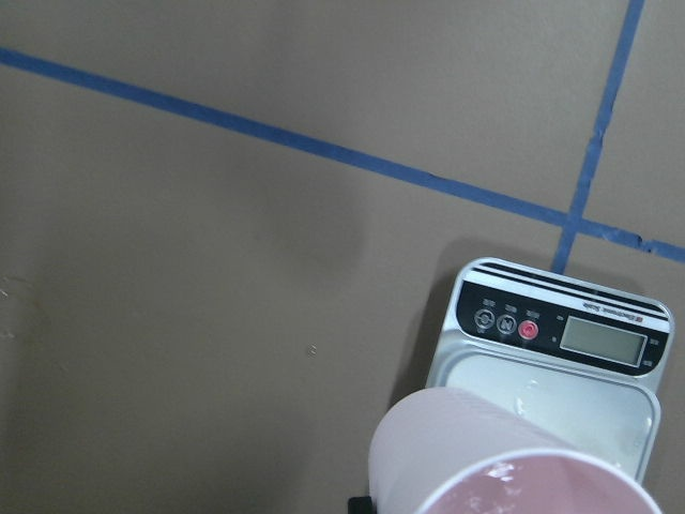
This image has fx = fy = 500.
Relative to the camera, the point at (558, 218) sits at a depth of 13.1 inches.
In this image, the depth of the point at (174, 200) is roughly 12.6 inches.
The 3D distance between the point at (240, 417) and the point at (174, 200) comes to 5.9 inches.
A string stretched from the point at (558, 218) to the point at (240, 159) would measure 8.4 inches.
The point at (240, 417) appears at a camera distance of 13.1 inches.
In this image, the depth of the point at (39, 25) is roughly 12.1 inches.
The estimated distance from the point at (39, 25) to the point at (468, 136) is 11.0 inches.
In camera coordinates, the point at (240, 159) has a depth of 12.6 inches.
